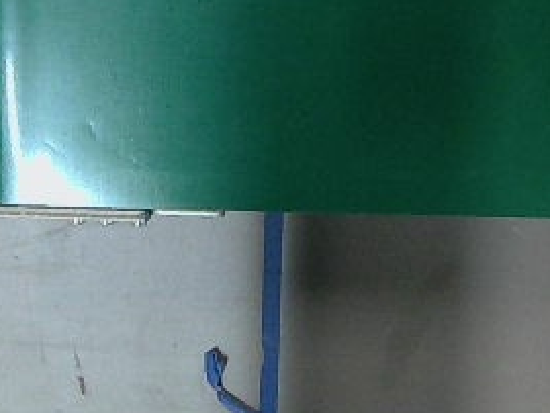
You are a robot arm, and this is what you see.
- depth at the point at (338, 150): 43 centimetres.
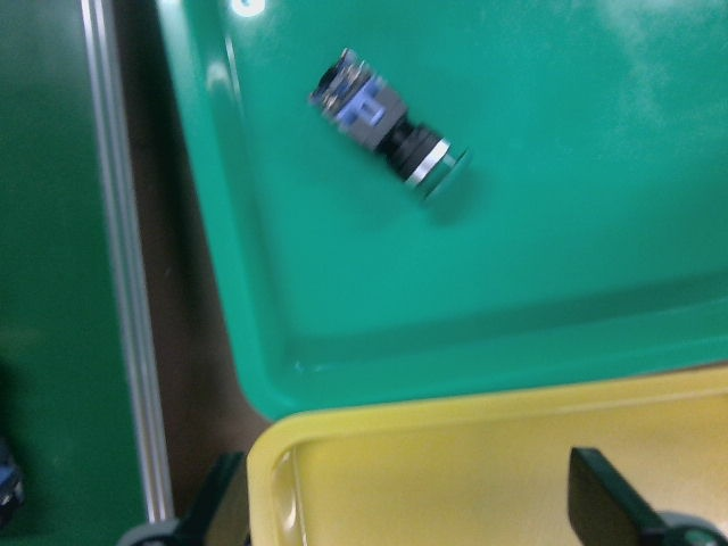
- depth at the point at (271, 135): 27 centimetres.
